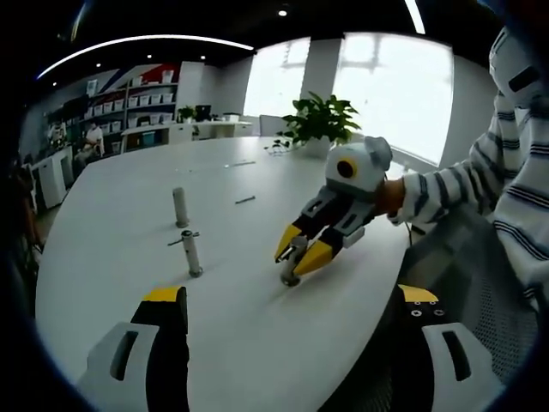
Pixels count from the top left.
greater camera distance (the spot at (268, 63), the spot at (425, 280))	the spot at (268, 63)
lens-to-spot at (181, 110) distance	2.46 m
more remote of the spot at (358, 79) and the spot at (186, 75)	the spot at (186, 75)
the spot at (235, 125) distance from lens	2.92 m
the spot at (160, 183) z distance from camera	0.41 m
